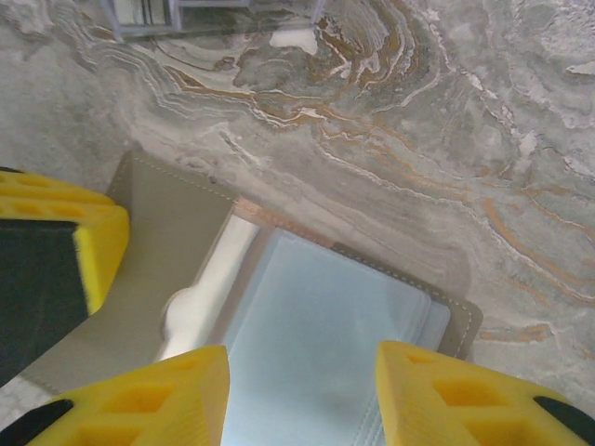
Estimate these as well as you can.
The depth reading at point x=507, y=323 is 13.1 cm.
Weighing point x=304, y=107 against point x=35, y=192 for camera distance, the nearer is point x=35, y=192.
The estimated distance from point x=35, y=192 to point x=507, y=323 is 17.6 cm.
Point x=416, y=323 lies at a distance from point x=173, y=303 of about 9.8 cm.
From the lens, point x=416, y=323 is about 13.6 cm away.
